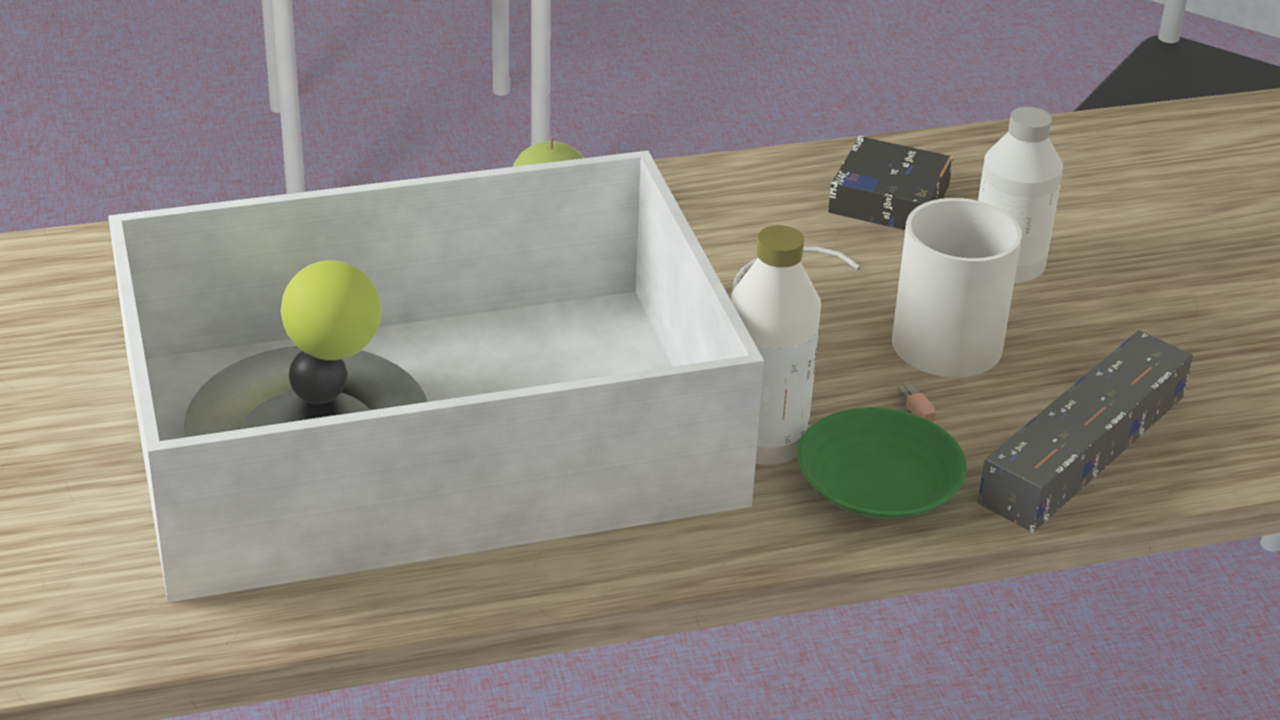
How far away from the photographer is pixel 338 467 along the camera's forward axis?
130.0 centimetres

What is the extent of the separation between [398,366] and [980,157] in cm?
56.3

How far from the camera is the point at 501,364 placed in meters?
1.528

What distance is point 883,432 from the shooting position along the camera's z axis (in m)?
1.466

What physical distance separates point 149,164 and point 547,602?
231.1 centimetres

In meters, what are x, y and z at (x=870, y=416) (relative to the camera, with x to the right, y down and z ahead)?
(0.157, 0.039, 1.467)

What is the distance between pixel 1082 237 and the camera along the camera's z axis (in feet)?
5.552

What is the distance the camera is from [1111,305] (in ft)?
5.308

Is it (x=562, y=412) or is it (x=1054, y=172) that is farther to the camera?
(x=1054, y=172)

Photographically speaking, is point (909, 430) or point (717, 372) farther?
point (909, 430)

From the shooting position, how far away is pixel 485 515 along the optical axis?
4.448 ft

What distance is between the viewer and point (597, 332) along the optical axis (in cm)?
156.3

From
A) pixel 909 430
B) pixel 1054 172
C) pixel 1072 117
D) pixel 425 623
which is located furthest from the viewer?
pixel 1072 117

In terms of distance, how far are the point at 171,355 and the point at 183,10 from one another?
2512 mm

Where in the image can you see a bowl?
(881, 462)

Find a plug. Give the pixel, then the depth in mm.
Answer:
(916, 401), 1495 mm

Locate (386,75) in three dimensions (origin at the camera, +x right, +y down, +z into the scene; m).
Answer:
(-0.441, -0.495, 3.736)

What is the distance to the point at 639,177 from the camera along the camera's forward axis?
1.547 m

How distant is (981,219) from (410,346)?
420mm
